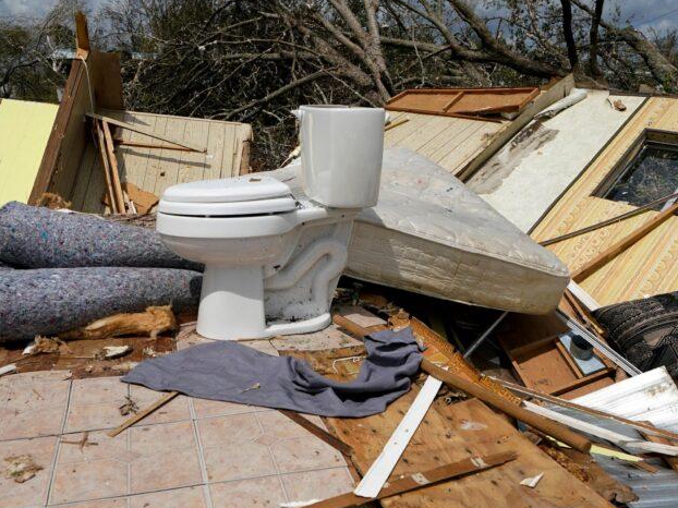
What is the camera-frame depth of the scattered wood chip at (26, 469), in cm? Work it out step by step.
Edges: (4, 470), (43, 469)
Actual span across the line of sight ≈ 11.5 cm
Apparent span = √((43 - 4)² + (470 - 469)²) = 39 px
Focal length ≈ 640 px
Distance = focal length · actual span / apparent span = 640 · 11.5 / 39 = 188.7 cm
